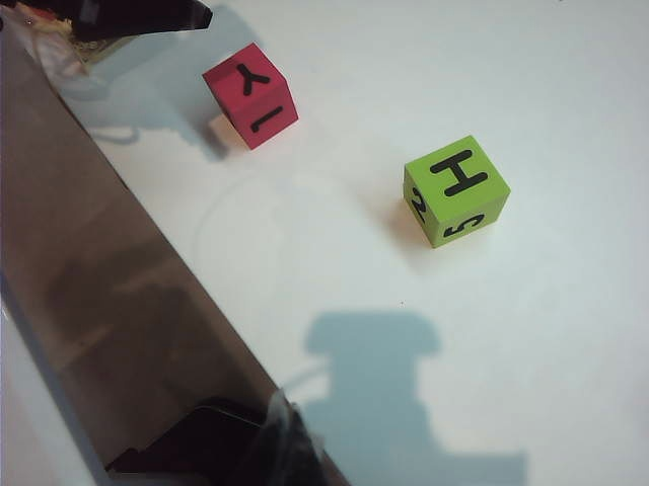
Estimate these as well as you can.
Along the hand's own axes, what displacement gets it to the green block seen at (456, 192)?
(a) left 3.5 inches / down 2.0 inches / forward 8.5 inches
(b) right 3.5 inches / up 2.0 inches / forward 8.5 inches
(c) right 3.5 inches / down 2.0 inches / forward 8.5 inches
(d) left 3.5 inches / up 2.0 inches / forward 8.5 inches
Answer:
(c)
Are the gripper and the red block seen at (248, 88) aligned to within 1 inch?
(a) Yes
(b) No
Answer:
(b)
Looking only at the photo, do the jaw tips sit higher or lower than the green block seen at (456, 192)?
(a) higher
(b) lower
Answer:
(b)
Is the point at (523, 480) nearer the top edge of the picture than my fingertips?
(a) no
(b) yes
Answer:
(a)
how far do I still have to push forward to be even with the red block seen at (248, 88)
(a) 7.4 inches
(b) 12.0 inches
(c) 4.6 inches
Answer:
(b)
